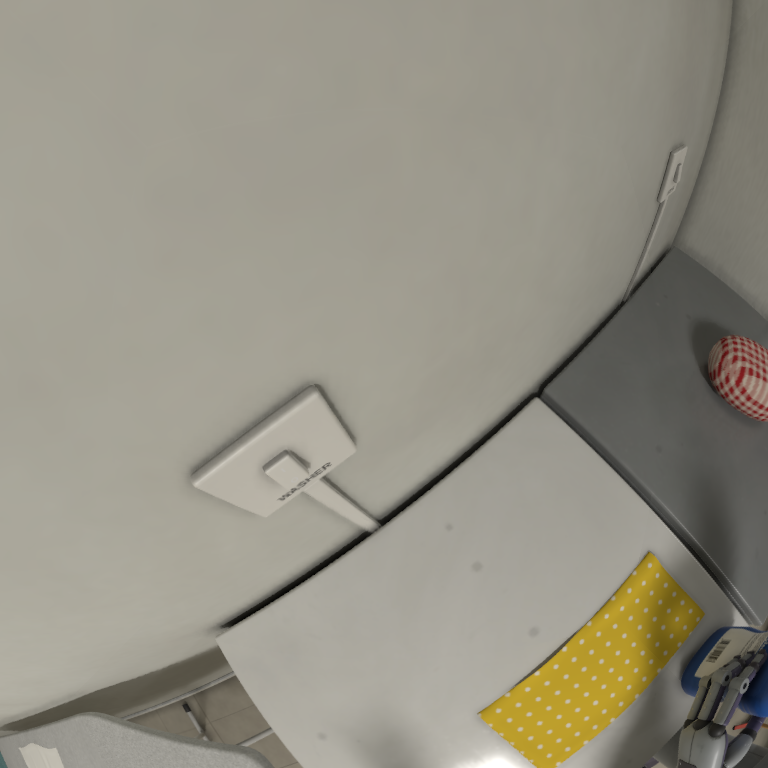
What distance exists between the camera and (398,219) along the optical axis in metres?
0.142

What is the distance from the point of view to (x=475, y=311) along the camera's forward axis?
0.237m

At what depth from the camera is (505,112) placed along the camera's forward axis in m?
0.128

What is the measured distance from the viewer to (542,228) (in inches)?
8.60

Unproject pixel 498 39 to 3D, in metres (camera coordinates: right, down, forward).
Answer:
(0.050, -0.151, 0.094)

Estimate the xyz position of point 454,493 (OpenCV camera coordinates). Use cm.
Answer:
(9.2, 14.3, 43.7)

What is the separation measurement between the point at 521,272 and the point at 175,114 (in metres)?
0.239

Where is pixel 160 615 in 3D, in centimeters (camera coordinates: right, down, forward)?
(-23.3, 24.1, 25.7)

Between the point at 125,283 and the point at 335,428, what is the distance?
144mm

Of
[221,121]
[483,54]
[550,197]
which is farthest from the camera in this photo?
[550,197]

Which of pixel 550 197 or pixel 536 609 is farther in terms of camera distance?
pixel 536 609

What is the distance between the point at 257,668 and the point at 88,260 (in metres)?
0.508

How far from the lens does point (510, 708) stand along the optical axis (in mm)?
274

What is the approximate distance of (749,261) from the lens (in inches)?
18.00

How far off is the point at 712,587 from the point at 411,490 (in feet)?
1.576

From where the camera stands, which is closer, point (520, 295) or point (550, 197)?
point (550, 197)

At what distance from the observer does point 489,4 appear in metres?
0.079

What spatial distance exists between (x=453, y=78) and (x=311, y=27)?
0.213 feet

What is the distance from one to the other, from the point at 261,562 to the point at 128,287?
0.307 m

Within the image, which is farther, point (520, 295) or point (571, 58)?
point (520, 295)

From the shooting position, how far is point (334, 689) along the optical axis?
1.056 feet

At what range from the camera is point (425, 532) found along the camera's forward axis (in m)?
0.417

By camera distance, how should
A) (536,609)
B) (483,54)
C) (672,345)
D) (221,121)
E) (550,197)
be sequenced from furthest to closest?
(672,345) → (536,609) → (550,197) → (483,54) → (221,121)
